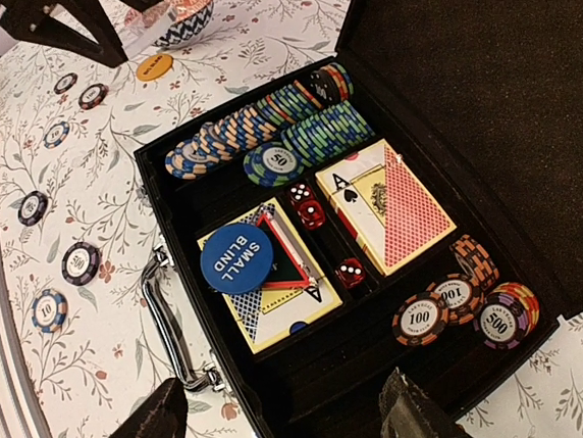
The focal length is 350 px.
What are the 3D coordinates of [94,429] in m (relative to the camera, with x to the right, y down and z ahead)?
(-0.153, 0.165, 0.207)

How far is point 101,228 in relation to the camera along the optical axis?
284 millimetres

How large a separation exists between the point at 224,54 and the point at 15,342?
379 millimetres

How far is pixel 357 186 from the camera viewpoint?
0.804 ft

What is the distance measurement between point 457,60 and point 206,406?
300mm

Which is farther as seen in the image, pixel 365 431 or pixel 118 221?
pixel 118 221

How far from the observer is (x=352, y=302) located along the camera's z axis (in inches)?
8.42

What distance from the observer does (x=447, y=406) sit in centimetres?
17.8

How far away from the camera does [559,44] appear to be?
0.476 feet

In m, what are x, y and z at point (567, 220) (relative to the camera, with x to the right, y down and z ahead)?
(0.179, 0.001, 0.177)

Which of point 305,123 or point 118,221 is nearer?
point 305,123

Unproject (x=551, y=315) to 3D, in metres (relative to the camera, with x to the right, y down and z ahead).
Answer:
(0.175, 0.065, 0.183)

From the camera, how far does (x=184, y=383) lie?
0.689 feet

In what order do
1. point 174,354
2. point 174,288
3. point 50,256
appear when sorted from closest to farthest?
point 174,354 → point 174,288 → point 50,256

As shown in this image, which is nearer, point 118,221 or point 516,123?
point 516,123

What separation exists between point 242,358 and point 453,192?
0.18 m

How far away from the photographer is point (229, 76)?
350 millimetres

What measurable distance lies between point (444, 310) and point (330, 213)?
0.343 ft

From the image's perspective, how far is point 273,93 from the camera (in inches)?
11.07

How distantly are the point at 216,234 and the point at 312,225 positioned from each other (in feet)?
0.22

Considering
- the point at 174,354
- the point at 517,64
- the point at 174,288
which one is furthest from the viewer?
the point at 174,288

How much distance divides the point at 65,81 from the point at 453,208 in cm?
50.3

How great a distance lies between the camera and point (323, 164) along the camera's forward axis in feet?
0.85
